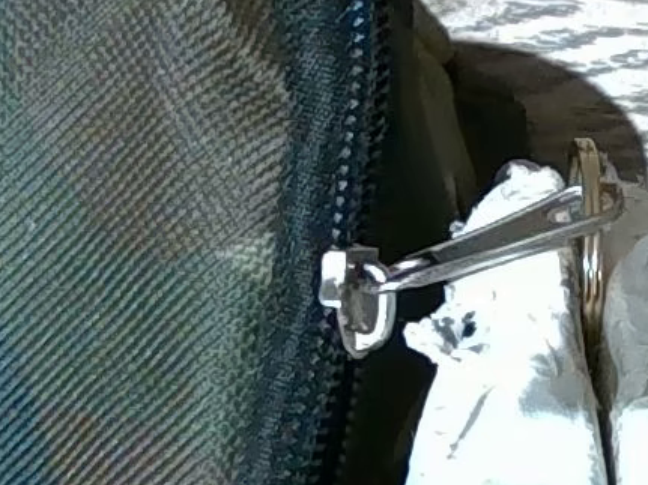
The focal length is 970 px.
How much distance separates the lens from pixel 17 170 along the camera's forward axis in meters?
0.120

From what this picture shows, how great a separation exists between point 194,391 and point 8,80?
4.2 centimetres

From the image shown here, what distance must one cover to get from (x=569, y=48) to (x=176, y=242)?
187 millimetres

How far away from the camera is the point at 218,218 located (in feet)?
0.375

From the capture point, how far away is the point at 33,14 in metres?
0.119

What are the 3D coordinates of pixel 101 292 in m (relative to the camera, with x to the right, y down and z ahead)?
(-0.025, 0.006, 0.119)

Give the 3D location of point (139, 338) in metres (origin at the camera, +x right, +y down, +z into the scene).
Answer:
(-0.021, 0.011, 0.118)

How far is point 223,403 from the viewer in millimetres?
113

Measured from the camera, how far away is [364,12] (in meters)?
0.105

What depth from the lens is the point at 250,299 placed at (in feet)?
0.367

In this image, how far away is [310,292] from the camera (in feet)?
0.341

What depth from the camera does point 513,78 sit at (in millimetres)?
278
